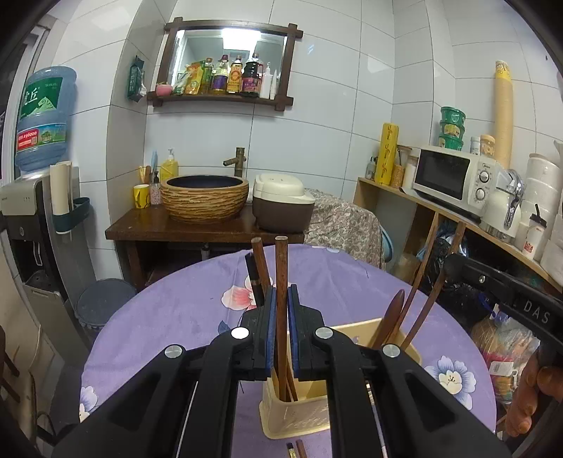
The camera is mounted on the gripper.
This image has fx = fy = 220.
Question: What distance separates the surface at (281, 245) from the camera (cm)?
Answer: 11.5 centimeters

Question: Which of the surface at (171, 245) and the surface at (338, 188) is at the front, depth-wise?
Answer: the surface at (171, 245)

Question: Check whether the distance from the camera to the surface at (250, 171) is below 50 centimeters. (yes/no)
Answer: no

Question: depth check: the surface at (446, 185) beyond the surface at (138, 303)? (yes/no)
Answer: yes

